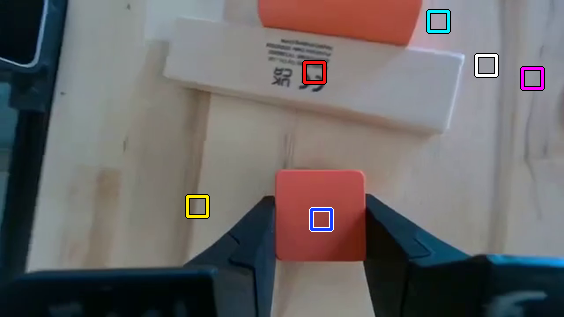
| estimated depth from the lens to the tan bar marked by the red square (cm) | 11.9 |
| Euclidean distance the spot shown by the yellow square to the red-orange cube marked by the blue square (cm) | 7.1 |
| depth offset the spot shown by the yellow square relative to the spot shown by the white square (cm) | 2.3 |
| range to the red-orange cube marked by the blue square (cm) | 9.6 |
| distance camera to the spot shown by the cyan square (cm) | 12.2 |
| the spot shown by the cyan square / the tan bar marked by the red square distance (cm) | 5.9 |
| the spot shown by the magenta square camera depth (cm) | 11.4 |
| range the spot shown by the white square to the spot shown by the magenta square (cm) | 1.8 |
